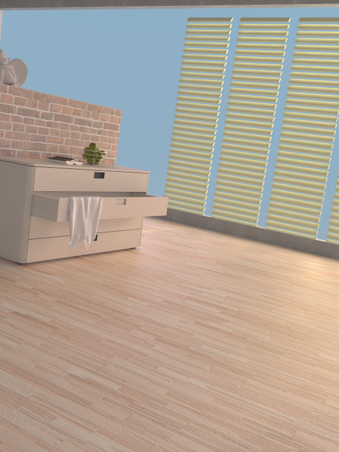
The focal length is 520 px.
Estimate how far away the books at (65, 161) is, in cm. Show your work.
Edges: (48, 158), (82, 163)
Real size ~ 23.2 cm
Size in the image = sqrt((82 - 48)**2 + (163 - 158)**2) = 34 px
Depth = focal length * real size / size in the image = 520 * 23.2 / 34 = 354.8 cm
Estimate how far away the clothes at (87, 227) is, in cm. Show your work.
Edges: (86, 196), (86, 250)
Real size ~ 32.9 cm
Size in the image = 250 - 196 = 54 px
Depth = focal length * real size / size in the image = 520 * 32.9 / 54 = 316.8 cm
